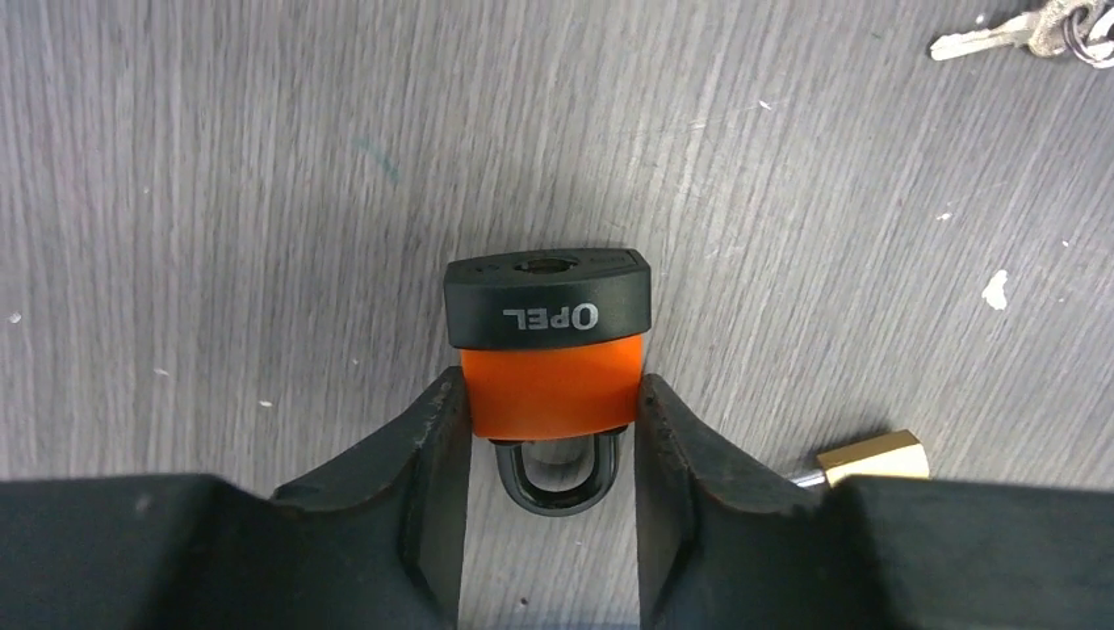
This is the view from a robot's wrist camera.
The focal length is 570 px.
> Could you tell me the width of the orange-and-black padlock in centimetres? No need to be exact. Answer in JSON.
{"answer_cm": 4}
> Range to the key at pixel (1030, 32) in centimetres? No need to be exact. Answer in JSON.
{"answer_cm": 13}
